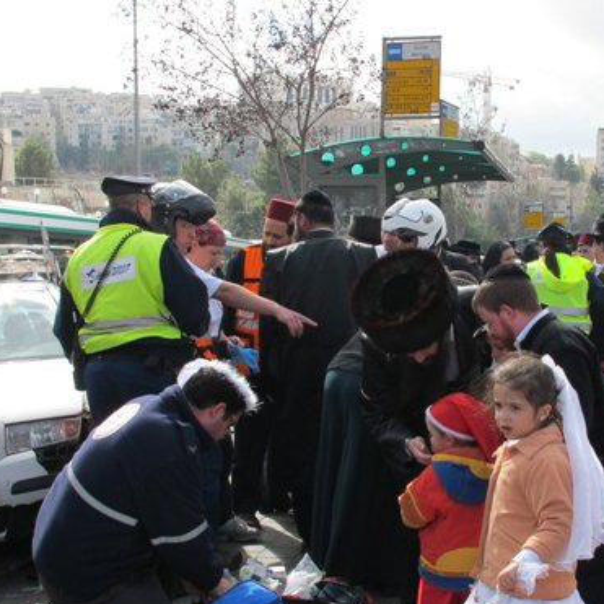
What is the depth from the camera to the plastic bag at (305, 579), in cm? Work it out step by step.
Opposite edges: (313, 560), (282, 596)
Actual span across the line of sight ≈ 21.6 cm
Span in pixels = √((313 − 282)² + (596 − 560)²) = 48 px
Focal length ≈ 1040 px
Distance from the camera = focal length × actual span ÷ span in pixels = 1040 × 21.6 ÷ 48 = 468.0 cm
